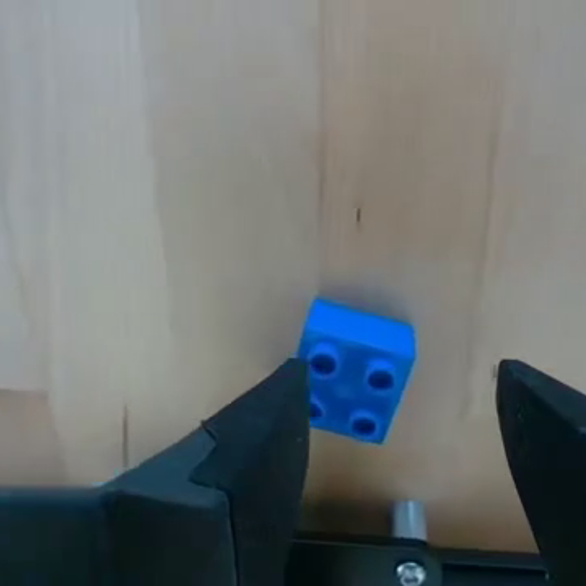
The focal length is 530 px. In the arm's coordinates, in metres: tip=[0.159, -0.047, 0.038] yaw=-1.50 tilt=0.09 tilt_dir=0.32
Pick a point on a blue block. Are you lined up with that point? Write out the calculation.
Blue block: pixel (357, 344)
Where the gripper would land: (394, 342)
Gap right in the image ≈ -0.009 m
Gap up in the image ≈ 0.001 m
Image right, in the arm's axes = (cos(yaw), sin(yaw)) = (cos(-1.50), sin(-1.50)) = (0.071, -0.997)
Image up, in the arm's axes = (-sin(yaw), cos(yaw)) = (0.997, 0.071)
Move = gap right × image right + gap up × image up = -0.009 × (0.071, -0.997) + 0.001 × (0.997, 0.071) = (0.000, 0.009) m
New position = tip + move = (0.159, -0.047) + (0.000, 0.009) = (0.159, -0.038) m
Distance to move = √(0.000² + 0.009²) = 0.009 m
Lined up (within 0.02 m)? 0.009 < 0.02, so yes
